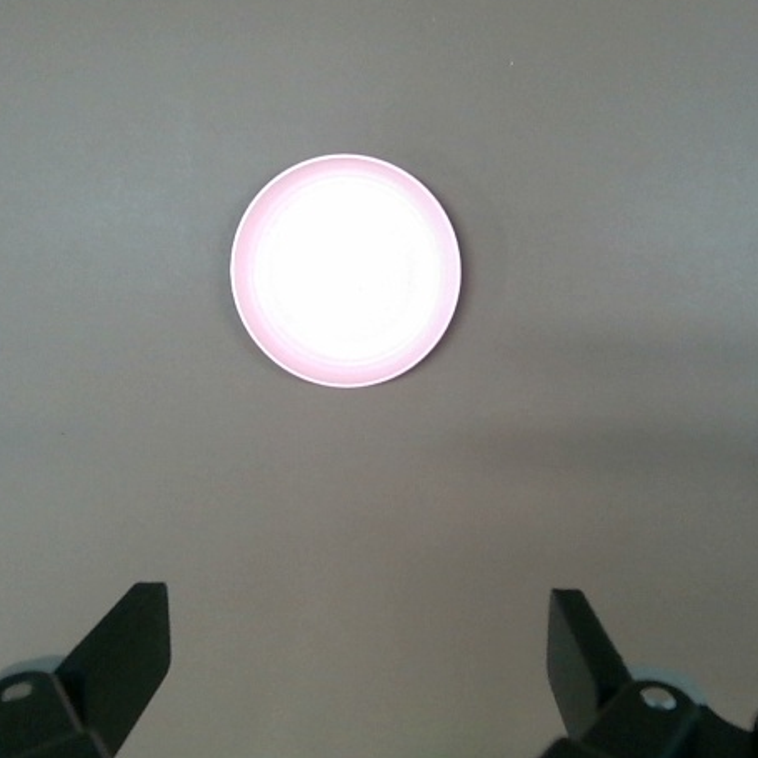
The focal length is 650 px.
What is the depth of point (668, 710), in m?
0.101
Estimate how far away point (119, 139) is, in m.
0.564
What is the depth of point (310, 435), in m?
0.605
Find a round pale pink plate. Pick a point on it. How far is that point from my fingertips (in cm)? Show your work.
Where the fingertips would meet: at (359, 626), depth ≈ 16.4 cm
Round pale pink plate: at (345, 250), depth ≈ 57.2 cm
Forward = object depth - fingertip depth = 57.2 - 16.4 = 40.8 cm
Right of the fingertips ≈ -3.8 cm
Down from the fingertips ≈ -17.8 cm
Distance = √(forward² + right² + down²) = √(40.8² + (-3.8)² + (-17.8)²) = 44.7 cm
